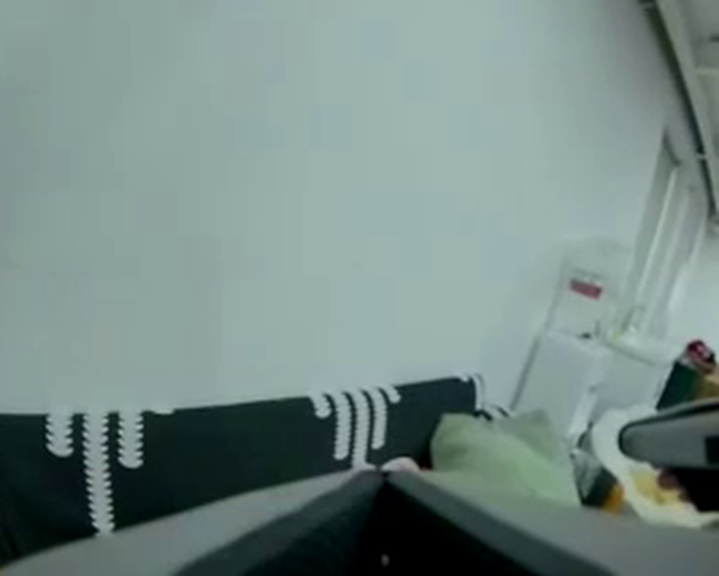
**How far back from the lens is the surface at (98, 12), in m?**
0.604m.

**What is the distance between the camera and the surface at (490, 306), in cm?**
176.8cm.

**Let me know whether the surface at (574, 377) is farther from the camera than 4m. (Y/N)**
N.

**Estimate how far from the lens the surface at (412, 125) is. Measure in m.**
1.199m.

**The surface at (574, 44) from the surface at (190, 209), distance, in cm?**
192.6cm.

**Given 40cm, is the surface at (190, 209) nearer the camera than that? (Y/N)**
N.

